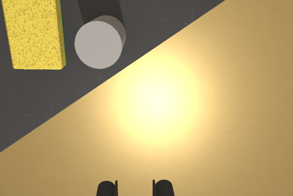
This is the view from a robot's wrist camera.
[request] Out of the cylinder and the sponge, which is closer to the end effector?
[reply] The cylinder.
